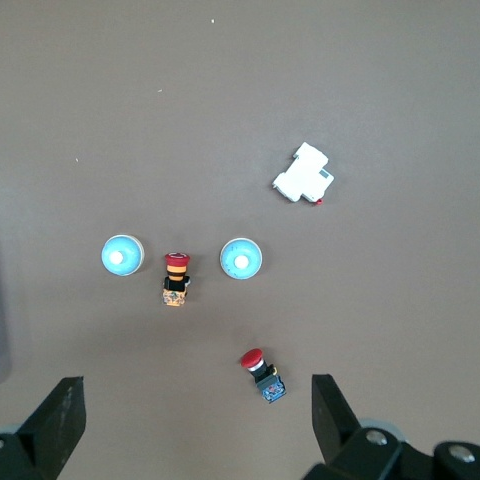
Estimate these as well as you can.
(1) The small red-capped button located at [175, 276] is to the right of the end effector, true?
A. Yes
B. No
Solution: B
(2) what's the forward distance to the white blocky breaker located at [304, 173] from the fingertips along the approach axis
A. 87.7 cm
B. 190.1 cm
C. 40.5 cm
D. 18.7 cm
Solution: C
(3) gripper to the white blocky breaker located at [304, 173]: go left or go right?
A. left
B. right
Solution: B
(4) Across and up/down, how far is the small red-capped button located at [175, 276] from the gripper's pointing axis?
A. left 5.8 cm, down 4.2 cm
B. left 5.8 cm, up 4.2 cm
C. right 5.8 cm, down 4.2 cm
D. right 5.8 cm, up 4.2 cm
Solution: A
